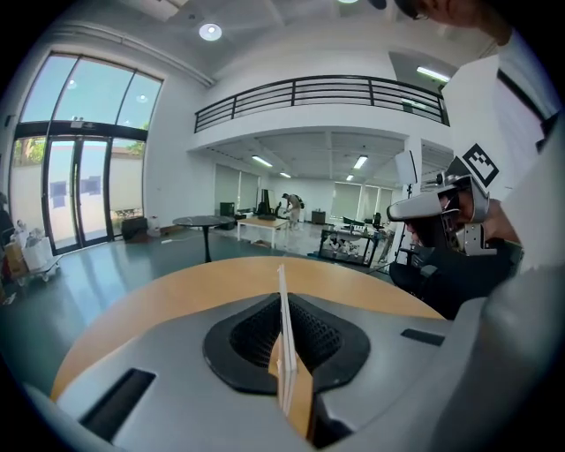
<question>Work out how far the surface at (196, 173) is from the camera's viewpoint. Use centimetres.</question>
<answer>Its depth is about 349.2 cm.</answer>
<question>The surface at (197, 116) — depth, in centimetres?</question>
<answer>Roughly 280.8 cm from the viewpoint.</answer>
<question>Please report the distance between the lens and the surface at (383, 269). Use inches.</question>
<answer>Somewhere near 71.2 in.</answer>
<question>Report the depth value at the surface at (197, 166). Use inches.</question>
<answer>About 136.0 in from the camera.</answer>
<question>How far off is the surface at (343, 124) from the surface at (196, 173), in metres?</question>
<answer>It comes to 3.992 m.</answer>
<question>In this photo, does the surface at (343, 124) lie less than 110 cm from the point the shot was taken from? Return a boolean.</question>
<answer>false</answer>
